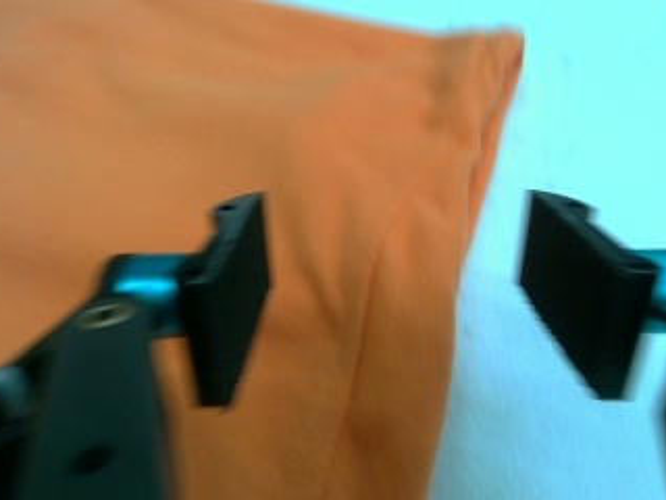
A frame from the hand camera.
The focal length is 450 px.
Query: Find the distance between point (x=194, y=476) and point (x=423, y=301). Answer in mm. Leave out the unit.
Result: 74
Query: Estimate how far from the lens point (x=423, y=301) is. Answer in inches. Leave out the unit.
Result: 4.7
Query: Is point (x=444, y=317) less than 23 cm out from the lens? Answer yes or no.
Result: Yes
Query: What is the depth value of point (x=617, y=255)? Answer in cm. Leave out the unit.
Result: 7.4
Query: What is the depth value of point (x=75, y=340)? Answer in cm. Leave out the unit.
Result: 6.7
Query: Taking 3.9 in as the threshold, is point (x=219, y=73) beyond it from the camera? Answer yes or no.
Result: Yes
